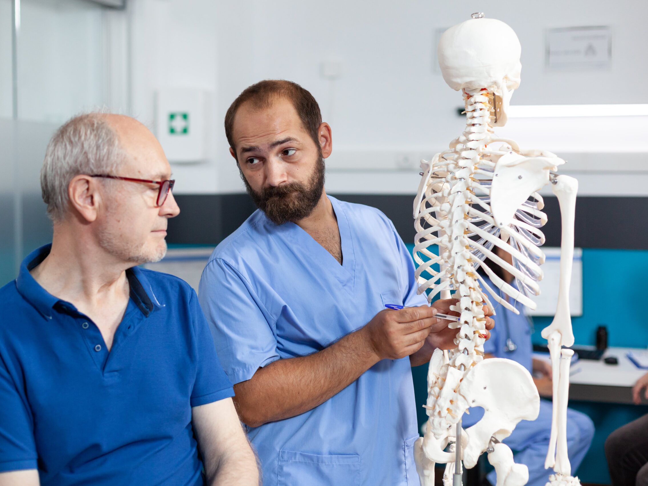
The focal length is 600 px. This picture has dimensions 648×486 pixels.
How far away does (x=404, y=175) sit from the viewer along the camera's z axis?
126 inches

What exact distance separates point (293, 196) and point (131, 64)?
6.62ft

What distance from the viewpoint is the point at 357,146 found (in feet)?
10.7

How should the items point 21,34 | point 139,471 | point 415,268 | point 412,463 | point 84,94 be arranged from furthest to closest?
point 84,94
point 21,34
point 415,268
point 412,463
point 139,471

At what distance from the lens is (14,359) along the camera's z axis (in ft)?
2.97

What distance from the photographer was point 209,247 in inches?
126

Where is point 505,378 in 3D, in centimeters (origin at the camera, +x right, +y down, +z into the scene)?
(36, 27, 121)

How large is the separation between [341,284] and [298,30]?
229 cm

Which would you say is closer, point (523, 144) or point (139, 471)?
point (139, 471)

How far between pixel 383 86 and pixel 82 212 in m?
2.49

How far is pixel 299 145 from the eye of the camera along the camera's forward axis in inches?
54.5

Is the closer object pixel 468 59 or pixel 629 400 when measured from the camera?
pixel 468 59

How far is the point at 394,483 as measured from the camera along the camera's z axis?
1376 millimetres

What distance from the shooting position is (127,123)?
1040 millimetres

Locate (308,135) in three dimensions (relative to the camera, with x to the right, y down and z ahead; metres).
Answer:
(-0.04, -0.25, 1.42)

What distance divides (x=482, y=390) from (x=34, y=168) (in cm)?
182

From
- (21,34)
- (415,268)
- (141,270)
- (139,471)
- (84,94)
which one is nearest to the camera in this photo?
(139,471)

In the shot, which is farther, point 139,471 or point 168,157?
point 168,157

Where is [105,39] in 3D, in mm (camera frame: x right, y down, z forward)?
(-1066, -994, 2900)

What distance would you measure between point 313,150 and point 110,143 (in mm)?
549

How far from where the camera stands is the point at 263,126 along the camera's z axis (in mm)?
1352

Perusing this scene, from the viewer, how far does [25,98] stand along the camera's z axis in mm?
2238

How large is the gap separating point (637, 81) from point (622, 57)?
0.14m
